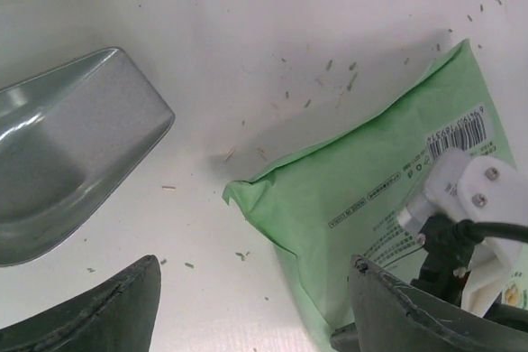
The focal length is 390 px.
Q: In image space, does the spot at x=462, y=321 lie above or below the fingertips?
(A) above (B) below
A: B
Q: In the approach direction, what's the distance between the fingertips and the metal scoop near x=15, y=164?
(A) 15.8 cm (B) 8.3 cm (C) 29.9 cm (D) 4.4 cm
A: B
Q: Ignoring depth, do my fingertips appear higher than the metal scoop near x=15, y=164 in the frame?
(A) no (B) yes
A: A
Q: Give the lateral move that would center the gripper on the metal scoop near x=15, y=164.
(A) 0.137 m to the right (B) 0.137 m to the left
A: B
